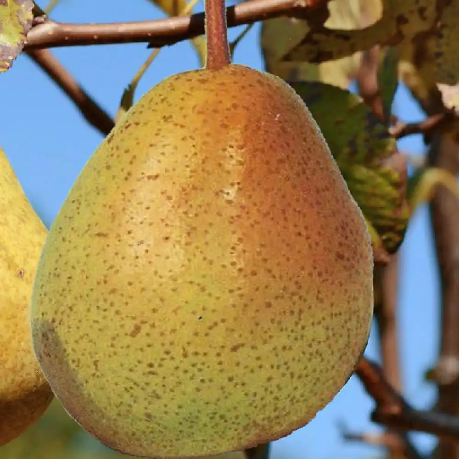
From the camera's point of view, is the point at (179, 147) more than 5 inches away? Yes or no?
Yes.
farther from camera: the brown spotted leaf seen at (362, 159) than the pear seen at (205, 273)? Yes or no?
Yes.
the depth at the point at (120, 349)? Report lengths in inches.
11.8 inches.
Which one is more distant from the lens: the point at (365, 113) or the point at (285, 111)?
The point at (365, 113).
